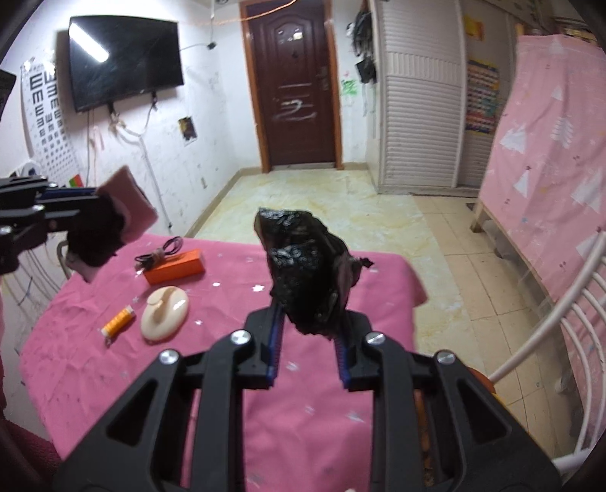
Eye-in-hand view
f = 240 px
Question: Depth of the pink-clothed table seen at 310,418 from the viewer? Answer in a sentence.
Answer: The z-distance from the camera to the pink-clothed table seen at 310,418 is 15 centimeters.

Question: Estimate the camera's range to the crumpled black plastic bag seen at 302,265. Answer in a sentence.
Answer: In this image, the depth of the crumpled black plastic bag seen at 302,265 is roughly 9 centimeters.

Question: what is distance of the spot at 222,130 to the camera
Answer in a sentence.
Answer: The spot at 222,130 is at a depth of 208 centimeters.

Question: does the spot at 306,101 sit closer to the lens than the spot at 152,129 does
Return a boolean.
Answer: False

